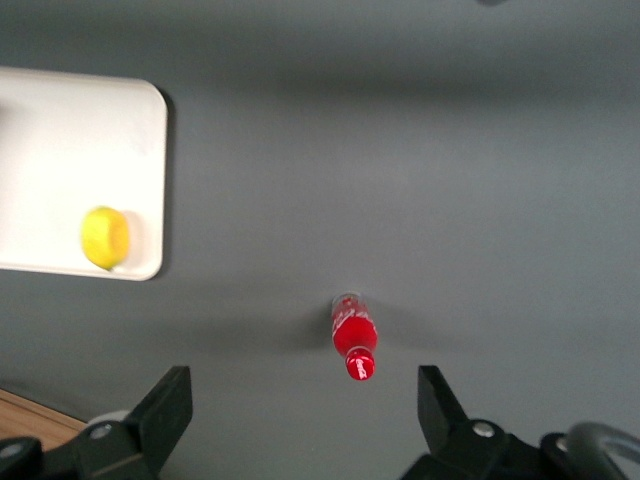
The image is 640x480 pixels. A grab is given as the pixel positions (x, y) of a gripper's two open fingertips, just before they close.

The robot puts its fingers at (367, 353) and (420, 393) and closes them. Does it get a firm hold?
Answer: No

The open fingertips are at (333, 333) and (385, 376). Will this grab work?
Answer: Yes

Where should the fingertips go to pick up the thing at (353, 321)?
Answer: [[334, 369], [381, 338]]

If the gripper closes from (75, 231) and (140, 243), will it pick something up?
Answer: Yes

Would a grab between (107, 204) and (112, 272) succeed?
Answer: Yes

